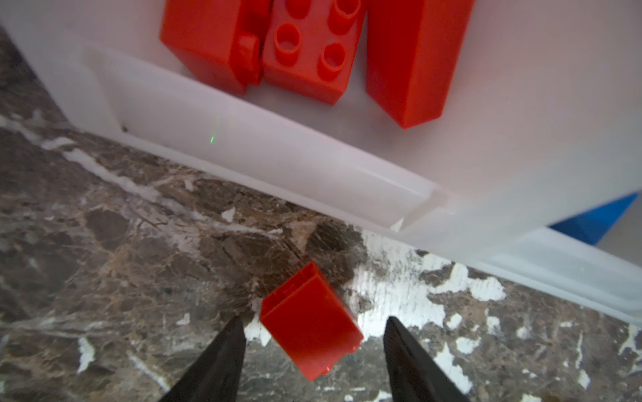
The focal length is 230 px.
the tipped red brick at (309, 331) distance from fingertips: 7 millimeters.
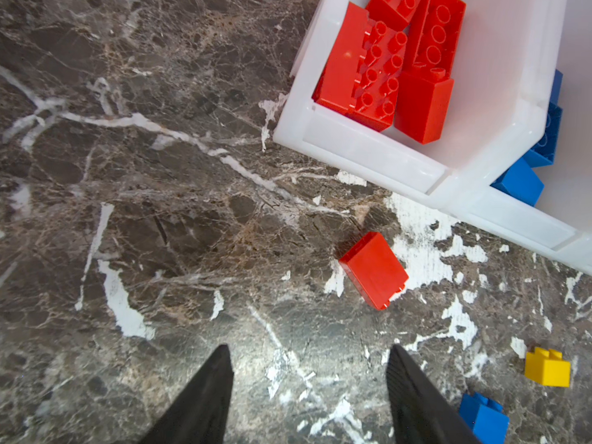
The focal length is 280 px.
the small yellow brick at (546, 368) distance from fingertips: 251 millimeters.
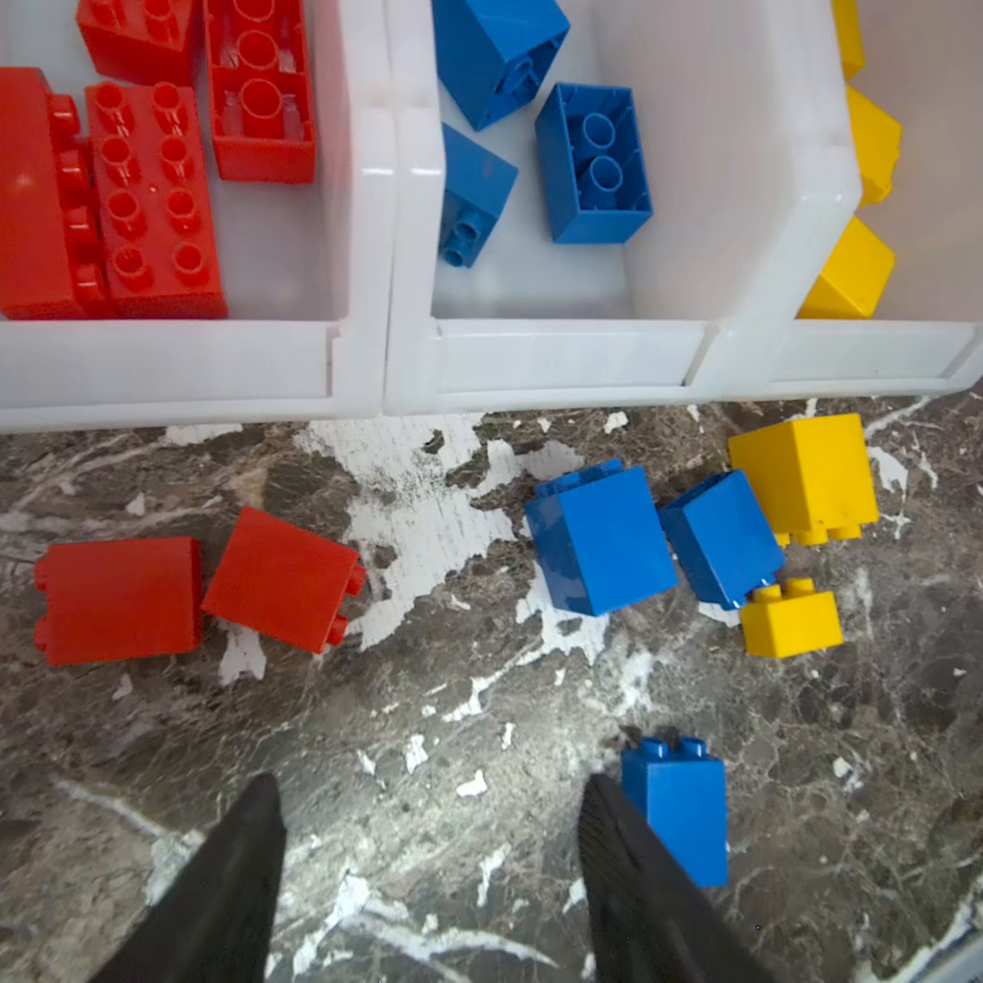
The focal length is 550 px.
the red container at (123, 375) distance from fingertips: 122 millimeters.
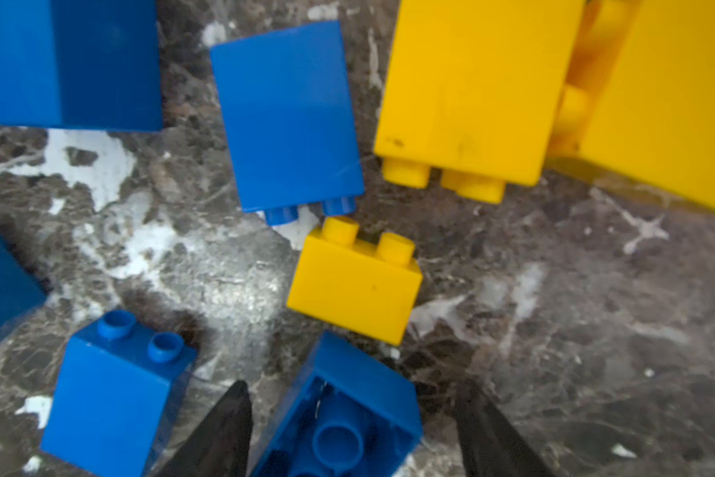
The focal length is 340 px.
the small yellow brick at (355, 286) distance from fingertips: 33 millimeters.
